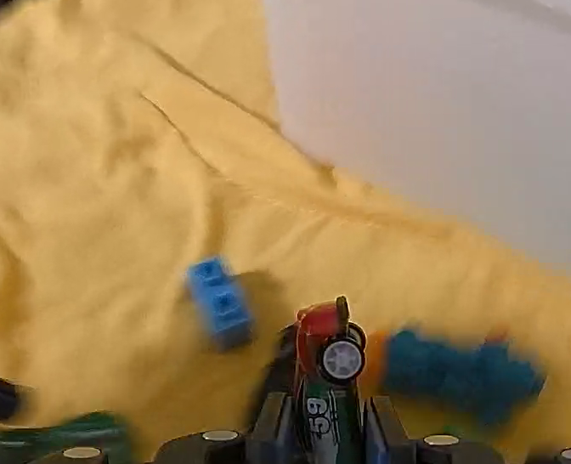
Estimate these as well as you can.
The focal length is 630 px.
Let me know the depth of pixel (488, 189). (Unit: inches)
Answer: 9.6 in
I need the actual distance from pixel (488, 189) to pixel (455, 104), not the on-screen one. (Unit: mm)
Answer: 40 mm
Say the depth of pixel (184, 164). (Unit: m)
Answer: 0.306 m
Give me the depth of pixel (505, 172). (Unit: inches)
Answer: 9.1 in
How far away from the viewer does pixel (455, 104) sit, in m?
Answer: 0.227 m
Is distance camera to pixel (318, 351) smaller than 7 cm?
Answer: no
